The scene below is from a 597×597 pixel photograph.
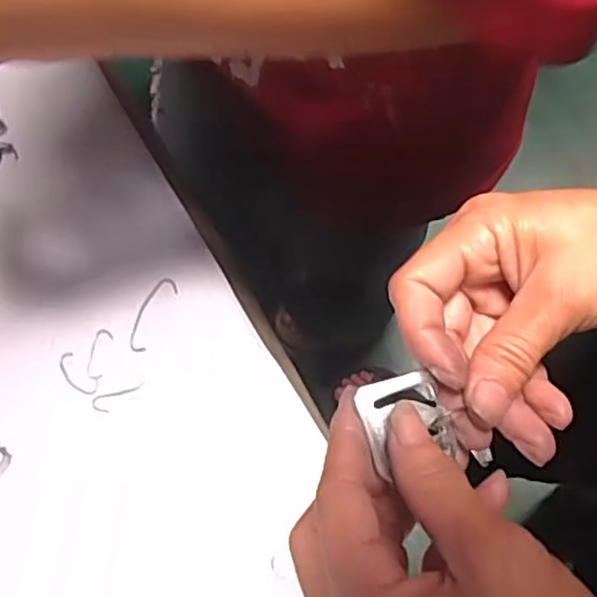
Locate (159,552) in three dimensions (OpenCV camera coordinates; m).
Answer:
(-0.078, 0.143, 0.407)

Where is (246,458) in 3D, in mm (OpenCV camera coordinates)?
(-30, 94, 418)

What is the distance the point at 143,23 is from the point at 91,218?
228mm

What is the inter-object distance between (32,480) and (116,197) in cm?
18.4

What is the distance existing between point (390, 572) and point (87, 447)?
11.26 inches

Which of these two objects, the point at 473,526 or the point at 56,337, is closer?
the point at 473,526

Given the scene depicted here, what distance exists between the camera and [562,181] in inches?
46.69

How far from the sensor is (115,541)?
0.412 m

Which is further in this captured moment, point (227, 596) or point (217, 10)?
point (227, 596)

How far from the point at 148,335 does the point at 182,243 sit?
64mm

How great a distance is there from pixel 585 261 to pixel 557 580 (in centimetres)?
10.4

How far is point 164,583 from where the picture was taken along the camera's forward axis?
0.401 meters

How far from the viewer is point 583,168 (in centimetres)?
117.2

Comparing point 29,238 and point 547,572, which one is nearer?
point 547,572

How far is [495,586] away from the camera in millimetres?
178

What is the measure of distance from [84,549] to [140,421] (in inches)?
2.97

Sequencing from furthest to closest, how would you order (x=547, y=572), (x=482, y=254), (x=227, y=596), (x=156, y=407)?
(x=156, y=407)
(x=227, y=596)
(x=482, y=254)
(x=547, y=572)

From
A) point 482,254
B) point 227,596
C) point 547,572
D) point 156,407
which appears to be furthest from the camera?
point 156,407

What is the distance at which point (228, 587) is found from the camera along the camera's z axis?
39.6cm

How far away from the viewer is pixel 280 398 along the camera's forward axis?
42.3 cm

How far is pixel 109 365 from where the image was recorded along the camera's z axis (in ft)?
1.449

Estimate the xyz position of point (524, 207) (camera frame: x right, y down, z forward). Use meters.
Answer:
(0.080, -0.032, 0.237)

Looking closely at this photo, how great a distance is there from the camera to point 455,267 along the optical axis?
24.2 centimetres
